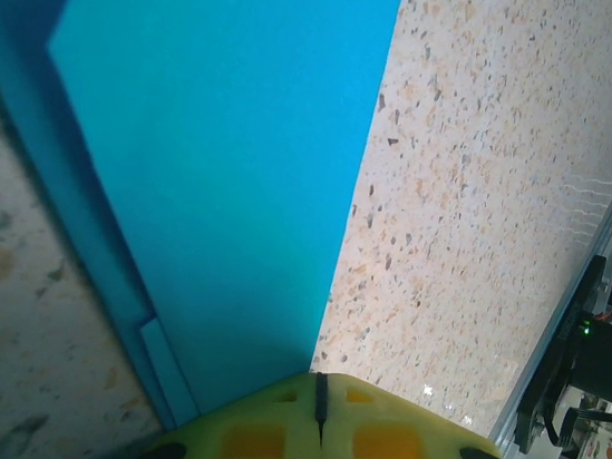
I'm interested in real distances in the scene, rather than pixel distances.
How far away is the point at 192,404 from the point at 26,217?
0.04 metres

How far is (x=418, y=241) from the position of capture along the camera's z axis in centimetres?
11.8

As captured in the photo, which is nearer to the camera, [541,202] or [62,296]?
[62,296]

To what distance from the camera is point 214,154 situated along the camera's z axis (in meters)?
0.06

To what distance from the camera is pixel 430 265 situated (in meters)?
0.13

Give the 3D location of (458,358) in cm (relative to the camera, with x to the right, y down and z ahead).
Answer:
(6.2, 5.2, 17.2)

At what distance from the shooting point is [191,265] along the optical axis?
0.200 ft

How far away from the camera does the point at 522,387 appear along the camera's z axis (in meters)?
0.31

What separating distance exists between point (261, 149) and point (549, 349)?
362mm

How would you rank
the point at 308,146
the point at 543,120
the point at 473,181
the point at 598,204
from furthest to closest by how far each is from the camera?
the point at 598,204, the point at 543,120, the point at 473,181, the point at 308,146

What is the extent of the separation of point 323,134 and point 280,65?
0.048 ft

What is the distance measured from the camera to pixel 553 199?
0.739 feet

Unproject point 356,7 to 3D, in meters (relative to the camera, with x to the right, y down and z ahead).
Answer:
(0.008, -0.037, 0.073)

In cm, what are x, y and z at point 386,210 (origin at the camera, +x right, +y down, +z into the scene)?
(1.9, -0.5, 10.1)

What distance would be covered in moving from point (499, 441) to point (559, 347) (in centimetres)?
10.5

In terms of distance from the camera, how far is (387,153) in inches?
3.75

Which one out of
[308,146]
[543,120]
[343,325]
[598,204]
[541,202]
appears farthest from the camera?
[598,204]

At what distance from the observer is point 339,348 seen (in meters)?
0.10

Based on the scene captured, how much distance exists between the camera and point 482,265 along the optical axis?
6.43 inches

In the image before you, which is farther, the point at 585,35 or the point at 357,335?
the point at 585,35

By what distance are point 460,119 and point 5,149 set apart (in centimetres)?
10.7

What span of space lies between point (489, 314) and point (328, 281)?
13.3 cm

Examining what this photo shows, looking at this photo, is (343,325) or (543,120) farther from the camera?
(543,120)
